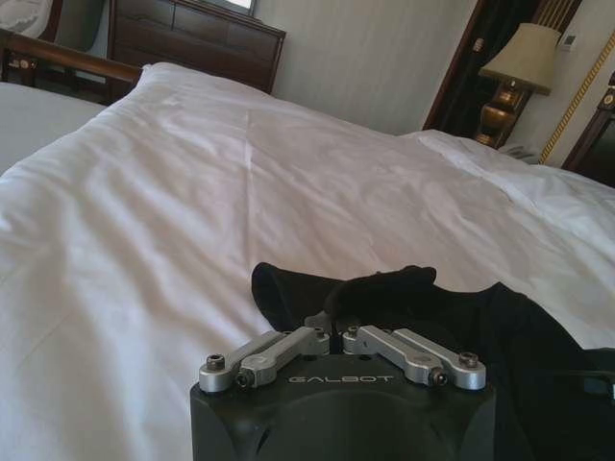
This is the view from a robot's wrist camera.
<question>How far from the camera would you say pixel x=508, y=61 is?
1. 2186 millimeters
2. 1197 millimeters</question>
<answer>1</answer>
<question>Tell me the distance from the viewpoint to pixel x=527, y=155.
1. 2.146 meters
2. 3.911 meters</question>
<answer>1</answer>
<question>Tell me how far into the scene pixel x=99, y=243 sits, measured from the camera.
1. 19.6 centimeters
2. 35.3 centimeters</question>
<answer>2</answer>
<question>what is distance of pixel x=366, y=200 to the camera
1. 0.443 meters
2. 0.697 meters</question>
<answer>2</answer>
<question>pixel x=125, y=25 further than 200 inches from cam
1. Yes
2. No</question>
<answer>2</answer>
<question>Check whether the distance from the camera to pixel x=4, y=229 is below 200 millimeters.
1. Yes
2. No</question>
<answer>2</answer>
